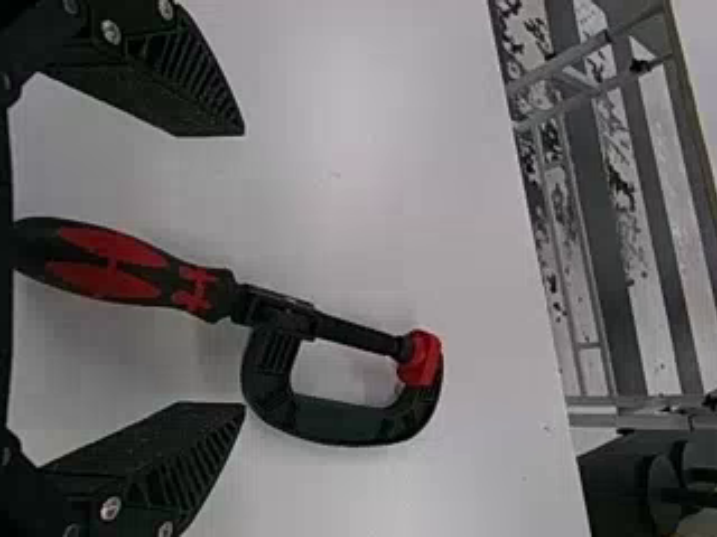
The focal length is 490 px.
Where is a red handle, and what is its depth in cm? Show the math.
Position in the image: (77, 256)
Endpoints: (116, 301), (132, 238)
Apparent size = sqrt((132 - 116)^2 + (301 - 238)^2) = 65 px
Real size: about 2.3 cm
Depth = focal length * real size / apparent size = 490 * 2.3 / 65 = 17.3 cm
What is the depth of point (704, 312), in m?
2.954
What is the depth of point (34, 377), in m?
0.174
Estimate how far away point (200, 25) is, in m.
0.250
